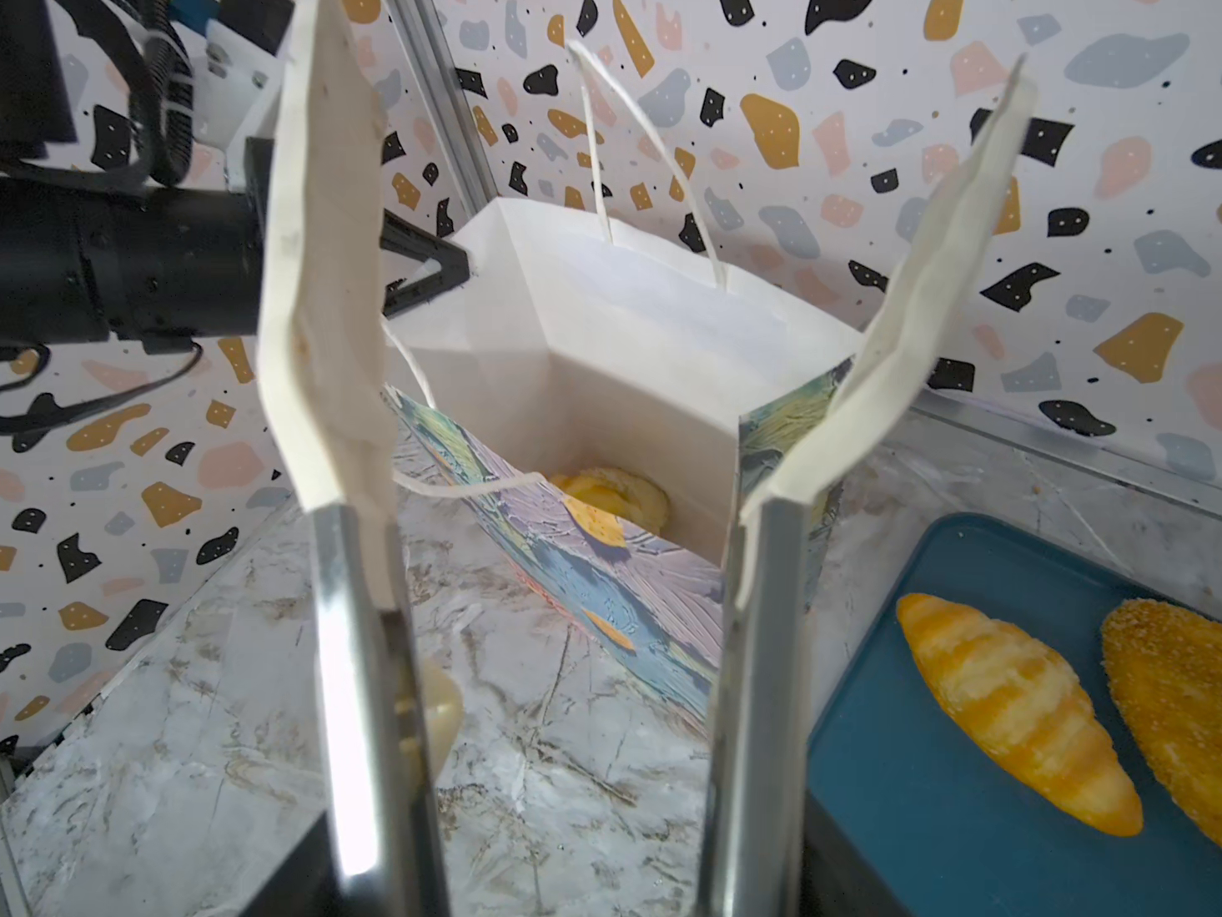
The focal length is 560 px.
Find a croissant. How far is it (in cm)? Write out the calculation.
Position in the image: (1015, 712)
Opposite edges: (984, 751), (1070, 667)
Apparent span = sqrt((1070 - 984)^2 + (751 - 667)^2) = 120 px
True span ≈ 6.5 cm
Depth = focal length * true span / apparent span = 560 * 6.5 / 120 = 30.3 cm
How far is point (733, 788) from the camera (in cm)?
6.2
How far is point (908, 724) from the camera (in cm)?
35.5
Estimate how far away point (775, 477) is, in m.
0.070
